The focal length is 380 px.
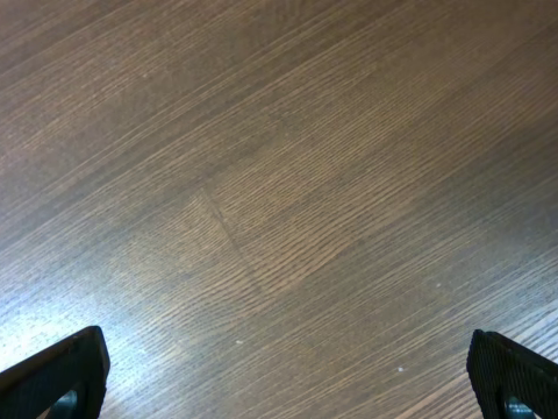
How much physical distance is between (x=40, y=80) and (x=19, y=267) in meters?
0.154

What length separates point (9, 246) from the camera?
31.1 cm

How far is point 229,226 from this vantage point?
293mm

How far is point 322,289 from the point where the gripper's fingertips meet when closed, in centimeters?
18.9

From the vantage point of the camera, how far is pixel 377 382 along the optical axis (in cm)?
26.9

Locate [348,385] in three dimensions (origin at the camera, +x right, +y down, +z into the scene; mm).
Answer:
(51, 128, 271)

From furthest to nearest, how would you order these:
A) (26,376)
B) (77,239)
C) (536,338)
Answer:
(77,239) → (536,338) → (26,376)

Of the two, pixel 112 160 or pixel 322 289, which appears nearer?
pixel 322 289

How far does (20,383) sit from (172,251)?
232 millimetres

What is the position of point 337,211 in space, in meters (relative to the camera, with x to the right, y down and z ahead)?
(0.045, 0.001, 0.284)

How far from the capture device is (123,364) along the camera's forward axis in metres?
0.292

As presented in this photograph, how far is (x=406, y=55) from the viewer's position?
29.0cm

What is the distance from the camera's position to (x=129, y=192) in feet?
0.999

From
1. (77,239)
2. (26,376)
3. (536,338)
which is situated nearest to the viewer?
(26,376)

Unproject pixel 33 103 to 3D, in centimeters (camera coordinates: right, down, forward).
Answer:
(-20.4, -8.9, 32.2)

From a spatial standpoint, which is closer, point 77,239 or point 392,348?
point 392,348

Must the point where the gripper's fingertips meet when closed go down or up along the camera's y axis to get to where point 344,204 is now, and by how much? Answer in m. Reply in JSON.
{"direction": "up", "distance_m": 0.038}

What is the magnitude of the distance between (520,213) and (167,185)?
0.880ft

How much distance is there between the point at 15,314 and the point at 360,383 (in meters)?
0.273

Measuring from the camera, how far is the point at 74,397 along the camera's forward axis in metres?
0.084

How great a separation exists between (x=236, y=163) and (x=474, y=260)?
193mm

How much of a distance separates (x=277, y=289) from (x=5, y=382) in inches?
8.84

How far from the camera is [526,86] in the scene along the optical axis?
0.277 m

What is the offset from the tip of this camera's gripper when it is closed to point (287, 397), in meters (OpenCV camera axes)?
(0.002, 0.103, 0.181)

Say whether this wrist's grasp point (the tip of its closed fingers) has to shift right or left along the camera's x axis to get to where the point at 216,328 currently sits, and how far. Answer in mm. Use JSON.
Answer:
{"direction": "left", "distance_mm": 51}

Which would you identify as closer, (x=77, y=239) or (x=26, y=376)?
(x=26, y=376)

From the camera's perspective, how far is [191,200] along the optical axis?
0.298 m
